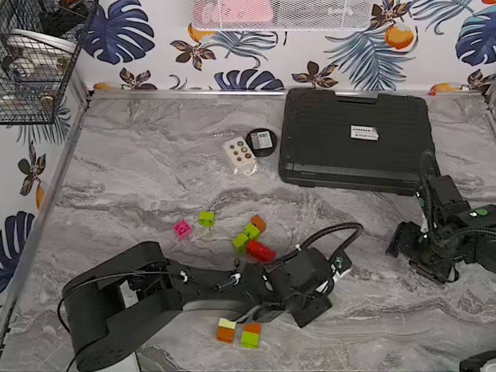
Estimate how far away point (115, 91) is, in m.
1.283
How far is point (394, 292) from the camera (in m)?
0.888
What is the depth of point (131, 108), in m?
1.214
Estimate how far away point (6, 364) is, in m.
0.809
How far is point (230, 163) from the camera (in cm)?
106.0
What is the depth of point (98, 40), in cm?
114.0
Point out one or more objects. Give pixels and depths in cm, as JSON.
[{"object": "lime green lego brick", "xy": [250, 341], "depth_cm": 80.8}, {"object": "white remote control", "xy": [239, 157], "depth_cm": 105.8}, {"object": "black plastic tool case", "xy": [323, 139], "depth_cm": 105.2}, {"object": "black wire basket", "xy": [12, 61], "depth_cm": 85.7}, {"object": "pink triangle card", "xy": [244, 2], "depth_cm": 92.5}, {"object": "black round tape measure", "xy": [262, 141], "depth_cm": 111.3}]
